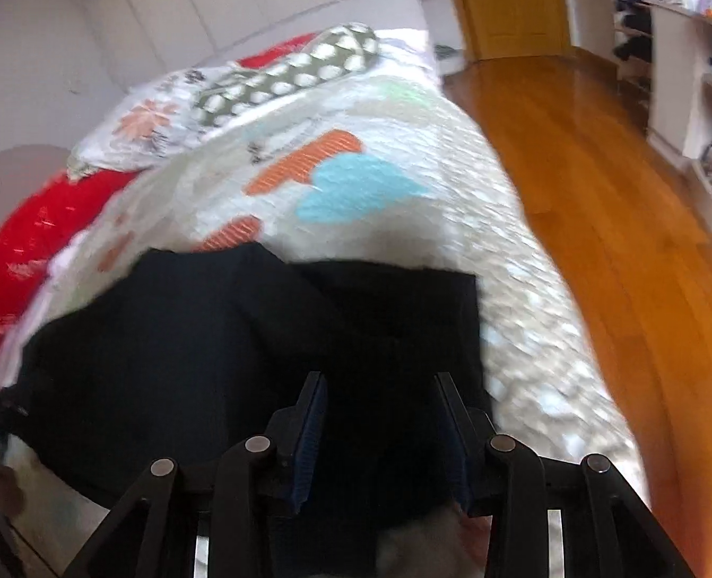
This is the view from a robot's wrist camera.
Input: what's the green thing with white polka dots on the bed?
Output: It looks like a pillow or bolster.
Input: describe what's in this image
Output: Black gripper fingers are over a dark piece of cloth on a bed with a patterned cover and pillows, with a wooden floor to the right.
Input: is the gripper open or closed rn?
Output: looks open
Input: how far between the spot seen at (242, 342) and the wooden floor seen at (635, 220)
Use cm.
Output: 106.4
Input: Tell me how far into the scene the surface at (279, 158) sits, measured from the camera. Use cm.
Output: 32.0
Input: Say which is more distant from the camera: the spot seen at (242, 342) or the wooden floor seen at (635, 220).
Output: wooden floor
